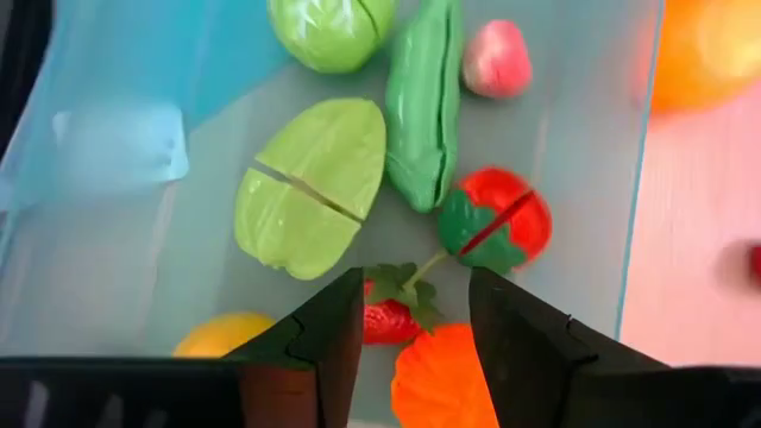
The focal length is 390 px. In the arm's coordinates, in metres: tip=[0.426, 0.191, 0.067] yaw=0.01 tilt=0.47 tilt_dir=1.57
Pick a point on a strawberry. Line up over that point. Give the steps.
Strawberry: at (392, 315)
Going straight down, the gripper lands at: (408, 279)
Error right in the image: about -0.006 m
Error up in the image: about -0.014 m
Image right, in the arm's axes = (cos(yaw), sin(yaw)) = (cos(0.01), sin(0.01)) = (1.000, 0.010)
Image up, in the arm's axes = (-sin(yaw), cos(yaw)) = (-0.010, 1.000)
Move = error right * image right + error up * image up = -0.006 * (1.000, 0.010) + (-0.014) * (-0.010, 1.000) = (-0.006, -0.014) m
New position = tip + move = (0.426, 0.191) + (-0.006, -0.014) = (0.420, 0.177) m
Distance to move = sqrt((-0.006)^2 + (-0.014)^2) = 0.015 m
Lined up already (within 0.02 m)? 0.015 < 0.02, so yes
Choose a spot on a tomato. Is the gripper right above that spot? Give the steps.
Tomato: at (497, 222)
Going straight down, the gripper lands at: (408, 279)
Error right in the image: about 0.032 m
Error up in the image: about 0.022 m
Image right, in the arm's axes = (cos(yaw), sin(yaw)) = (cos(0.01), sin(0.01)) = (1.000, 0.010)
Image up, in the arm's axes = (-sin(yaw), cos(yaw)) = (-0.010, 1.000)
Move = error right * image right + error up * image up = 0.032 * (1.000, 0.010) + 0.022 * (-0.010, 1.000) = (0.032, 0.022) m
New position = tip + move = (0.426, 0.191) + (0.032, 0.022) = (0.458, 0.213) m
Distance to move = sqrt(0.032^2 + 0.022^2) = 0.039 m
Lined up (within 0.02 m)? 0.039 >= 0.02, so no
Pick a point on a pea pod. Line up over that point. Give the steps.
Pea pod: at (421, 109)
Going straight down, the gripper lands at: (408, 279)
Error right in the image: about 0.006 m
Error up in the image: about 0.069 m
Image right, in the arm's axes = (cos(yaw), sin(yaw)) = (cos(0.01), sin(0.01)) = (1.000, 0.010)
Image up, in the arm's axes = (-sin(yaw), cos(yaw)) = (-0.010, 1.000)
Move = error right * image right + error up * image up = 0.006 * (1.000, 0.010) + 0.069 * (-0.010, 1.000) = (0.005, 0.069) m
New position = tip + move = (0.426, 0.191) + (0.005, 0.069) = (0.431, 0.260) m
Distance to move = sqrt(0.005^2 + 0.069^2) = 0.069 m
Lined up already (within 0.02 m)? 0.069 >= 0.02, so no
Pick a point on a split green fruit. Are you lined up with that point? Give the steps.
Split green fruit: at (312, 186)
Going straight down, the gripper lands at: (408, 279)
Error right in the image: about -0.036 m
Error up in the image: about 0.034 m
Image right, in the arm's axes = (cos(yaw), sin(yaw)) = (cos(0.01), sin(0.01)) = (1.000, 0.010)
Image up, in the arm's axes = (-sin(yaw), cos(yaw)) = (-0.010, 1.000)
Move = error right * image right + error up * image up = -0.036 * (1.000, 0.010) + 0.034 * (-0.010, 1.000) = (-0.036, 0.034) m
New position = tip + move = (0.426, 0.191) + (-0.036, 0.034) = (0.390, 0.225) m
Distance to move = sqrt((-0.036)^2 + 0.034^2) = 0.050 m
Lined up (within 0.02 m)? 0.050 >= 0.02, so no
